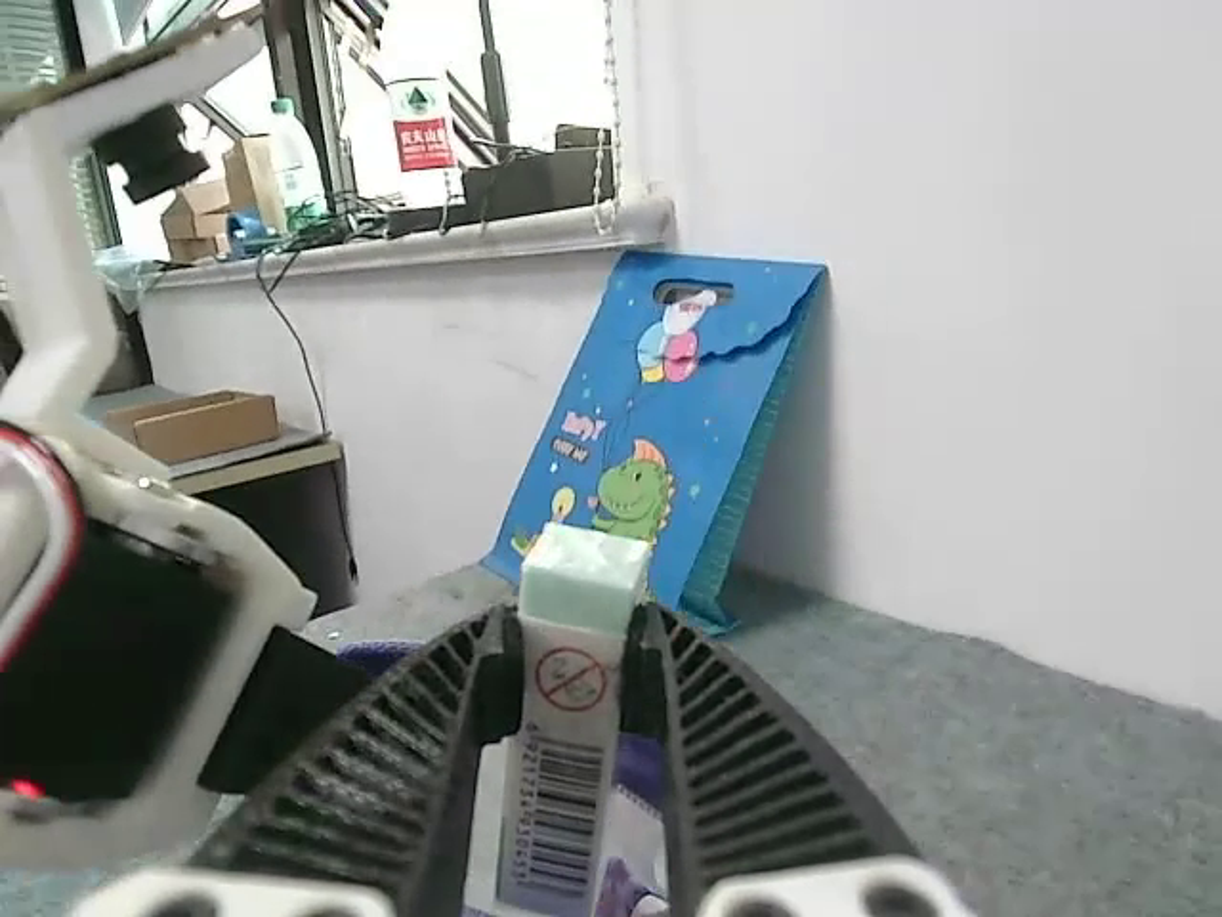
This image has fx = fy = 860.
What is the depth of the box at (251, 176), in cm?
129.0
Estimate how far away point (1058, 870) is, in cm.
33.0
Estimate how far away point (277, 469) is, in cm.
114.9
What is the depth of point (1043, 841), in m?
0.345
